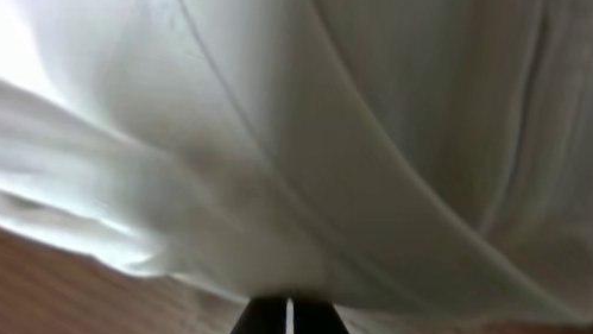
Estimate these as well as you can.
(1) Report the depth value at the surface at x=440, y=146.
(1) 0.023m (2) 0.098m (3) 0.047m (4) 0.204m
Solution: 2
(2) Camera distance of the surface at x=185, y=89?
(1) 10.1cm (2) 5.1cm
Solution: 1
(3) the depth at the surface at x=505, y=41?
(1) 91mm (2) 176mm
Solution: 1
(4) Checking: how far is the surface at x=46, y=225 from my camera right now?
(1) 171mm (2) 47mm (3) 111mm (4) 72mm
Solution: 3
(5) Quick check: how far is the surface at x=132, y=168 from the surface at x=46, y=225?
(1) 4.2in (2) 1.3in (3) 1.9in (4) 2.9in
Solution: 2
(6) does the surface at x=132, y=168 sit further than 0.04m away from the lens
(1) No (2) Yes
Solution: 2
